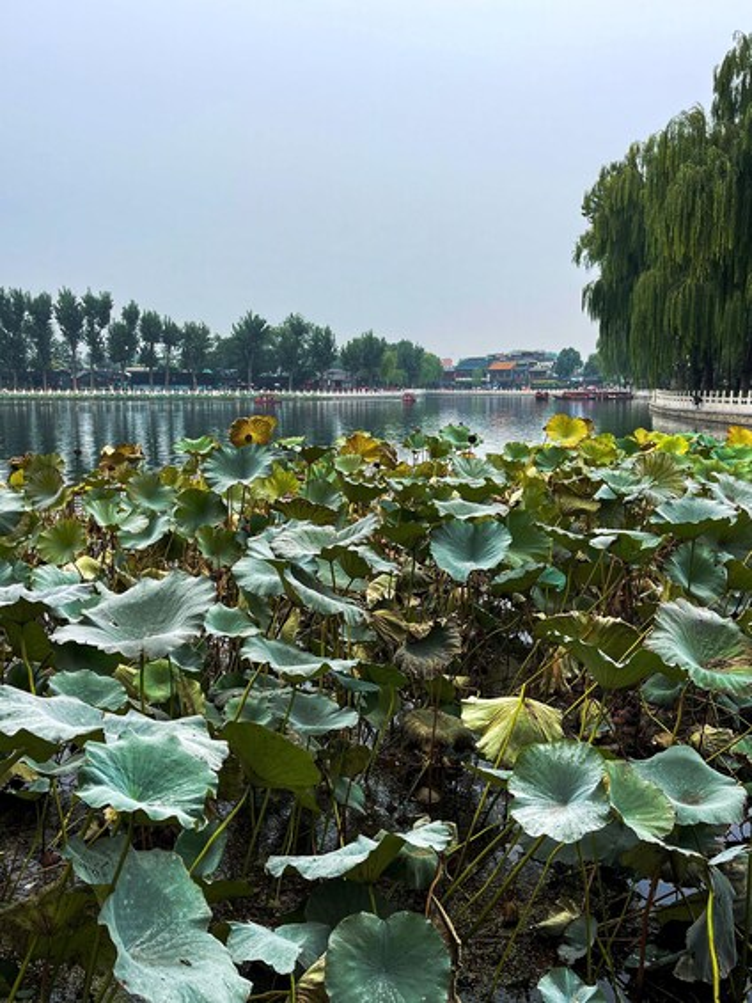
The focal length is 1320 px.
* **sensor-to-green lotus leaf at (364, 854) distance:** 3.8 meters
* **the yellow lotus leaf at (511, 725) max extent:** 0.3 meters
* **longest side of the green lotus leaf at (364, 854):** 0.5 meters
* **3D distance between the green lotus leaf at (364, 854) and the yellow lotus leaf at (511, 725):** 0.6 meters
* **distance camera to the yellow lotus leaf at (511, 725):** 3.9 meters
